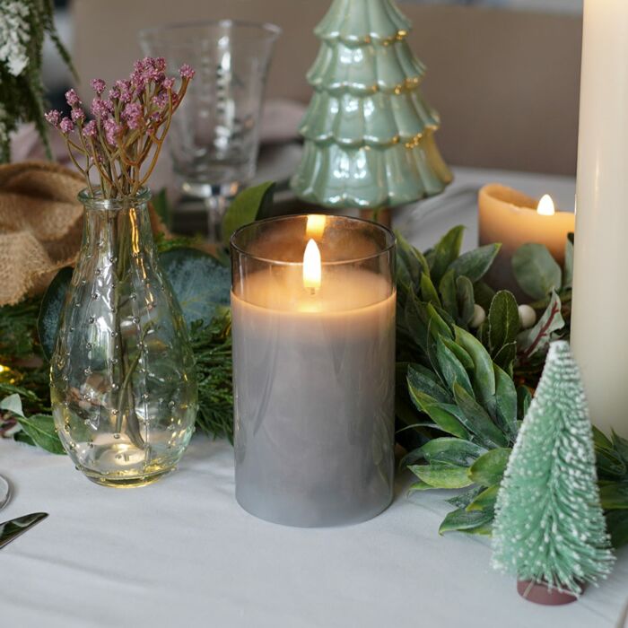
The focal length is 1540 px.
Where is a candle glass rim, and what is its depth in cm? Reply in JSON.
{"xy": [324, 264], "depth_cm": 65.5}
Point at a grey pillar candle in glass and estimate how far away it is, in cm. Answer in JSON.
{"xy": [315, 369], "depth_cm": 66.9}
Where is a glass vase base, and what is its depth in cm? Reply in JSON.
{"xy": [126, 478], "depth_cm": 72.4}
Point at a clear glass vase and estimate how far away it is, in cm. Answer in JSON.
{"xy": [123, 354], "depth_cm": 70.7}
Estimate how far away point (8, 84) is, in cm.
89.8
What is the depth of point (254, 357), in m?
0.678
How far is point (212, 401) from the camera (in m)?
0.772
